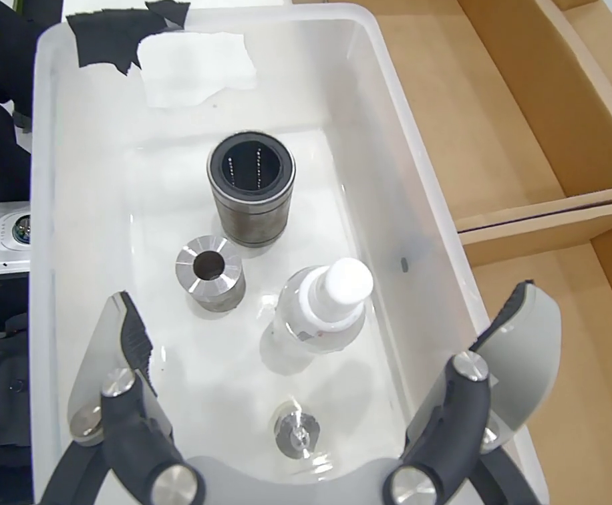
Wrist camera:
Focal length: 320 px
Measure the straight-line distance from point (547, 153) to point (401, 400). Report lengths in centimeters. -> 27.7 cm
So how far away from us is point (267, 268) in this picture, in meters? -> 0.238 m
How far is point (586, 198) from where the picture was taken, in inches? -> 8.4 in
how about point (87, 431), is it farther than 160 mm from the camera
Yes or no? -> No
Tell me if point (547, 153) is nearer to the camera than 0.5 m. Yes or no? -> Yes
